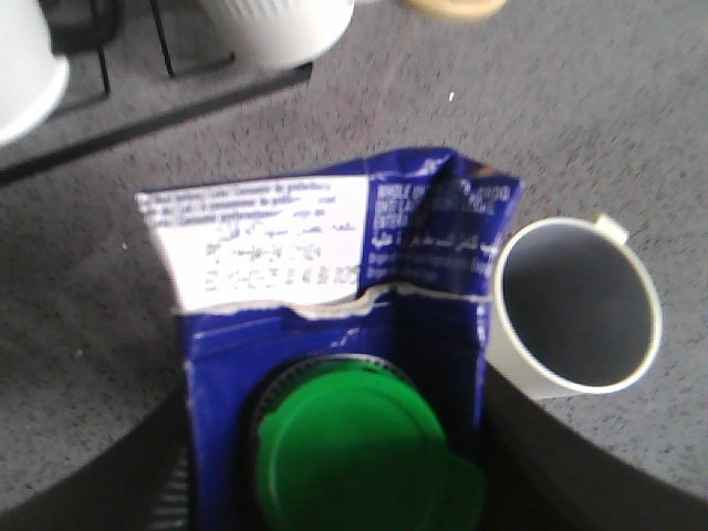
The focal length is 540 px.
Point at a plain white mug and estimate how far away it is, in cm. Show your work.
Location: (273, 33)
Endpoints: (220, 34), (342, 34)
Size in pixels = 342 - 220 = 122 px
True size ≈ 6.6 cm
Depth = focal length · true size / size in pixels = 540 · 6.6 / 122 = 29.2 cm
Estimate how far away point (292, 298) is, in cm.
8.3
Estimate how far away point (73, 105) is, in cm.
32.8
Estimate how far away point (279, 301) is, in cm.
8.2
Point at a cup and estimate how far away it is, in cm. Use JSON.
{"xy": [576, 315], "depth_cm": 29.2}
